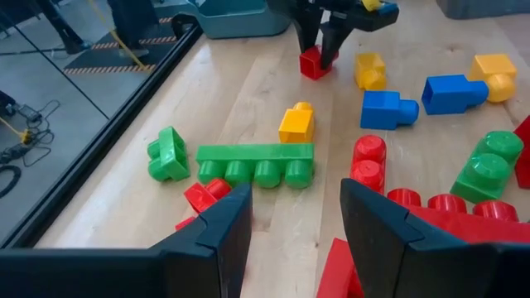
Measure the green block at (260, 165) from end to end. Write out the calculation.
Physical size ≈ 11.7 cm
Edges: (200, 165), (312, 165)
Size in pixels = 312 - 200 = 112 px
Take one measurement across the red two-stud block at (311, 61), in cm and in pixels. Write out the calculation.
Physical size ≈ 4.3 cm
Edges: (305, 51), (321, 76)
Size in pixels = sqrt((321 - 305)^2 + (76 - 51)^2) = 30 px
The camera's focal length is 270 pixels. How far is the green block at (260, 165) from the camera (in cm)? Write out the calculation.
Distance = focal length * physical size / size in pixels = 270 * 11.7 / 112 = 28.2 cm
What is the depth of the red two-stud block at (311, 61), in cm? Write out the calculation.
Distance = focal length * physical size / size in pixels = 270 * 4.3 / 30 = 38.7 cm
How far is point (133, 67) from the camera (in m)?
2.522
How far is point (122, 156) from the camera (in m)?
0.360
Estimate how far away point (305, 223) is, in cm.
24.8
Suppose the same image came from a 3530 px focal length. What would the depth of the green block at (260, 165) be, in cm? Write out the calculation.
Distance = focal length * physical size / size in pixels = 3530 * 11.7 / 112 = 368.8 cm
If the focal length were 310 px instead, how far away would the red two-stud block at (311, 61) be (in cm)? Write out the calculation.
Distance = focal length * physical size / size in pixels = 310 * 4.3 / 30 = 44.4 cm
